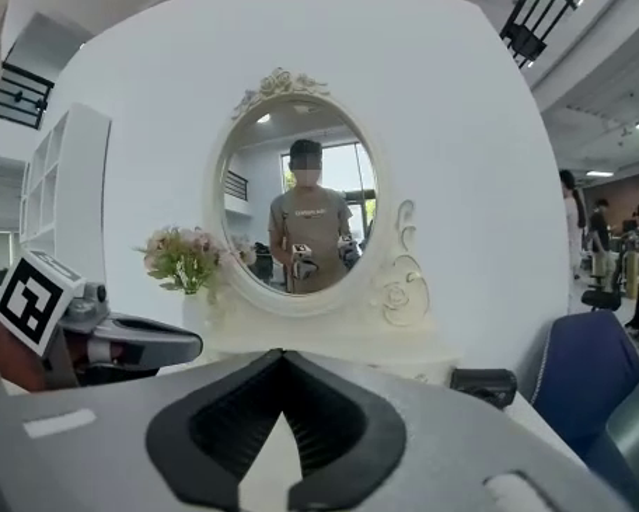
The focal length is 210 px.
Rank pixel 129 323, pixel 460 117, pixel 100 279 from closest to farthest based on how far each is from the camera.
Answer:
pixel 129 323
pixel 460 117
pixel 100 279

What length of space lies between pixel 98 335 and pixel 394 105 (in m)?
0.710

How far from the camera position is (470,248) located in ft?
1.632

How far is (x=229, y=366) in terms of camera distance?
0.081 meters

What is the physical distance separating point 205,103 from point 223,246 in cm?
53.1

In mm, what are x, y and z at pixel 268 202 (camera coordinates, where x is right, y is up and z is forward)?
(-144, 153, 579)

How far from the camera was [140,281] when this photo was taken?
2.195 feet

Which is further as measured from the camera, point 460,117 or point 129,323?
point 460,117

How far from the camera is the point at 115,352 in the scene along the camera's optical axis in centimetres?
11.7

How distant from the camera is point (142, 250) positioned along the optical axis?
1.438 feet

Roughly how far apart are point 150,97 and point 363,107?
3.076 ft

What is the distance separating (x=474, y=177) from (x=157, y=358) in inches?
28.07

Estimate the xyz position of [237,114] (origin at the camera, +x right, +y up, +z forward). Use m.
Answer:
(-0.232, 0.426, 0.527)

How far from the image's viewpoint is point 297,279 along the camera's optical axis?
0.573m

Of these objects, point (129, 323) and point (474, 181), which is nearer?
point (129, 323)

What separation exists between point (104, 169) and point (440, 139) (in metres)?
1.434

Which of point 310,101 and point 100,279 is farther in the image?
point 100,279

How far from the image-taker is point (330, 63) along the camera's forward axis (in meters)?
0.491

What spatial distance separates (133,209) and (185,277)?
0.514 metres

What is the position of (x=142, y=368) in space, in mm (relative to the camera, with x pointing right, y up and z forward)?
(-152, -102, 135)

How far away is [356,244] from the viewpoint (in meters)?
0.545

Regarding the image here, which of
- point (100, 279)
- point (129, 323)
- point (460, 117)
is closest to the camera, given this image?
point (129, 323)

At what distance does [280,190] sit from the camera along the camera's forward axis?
1.879 ft
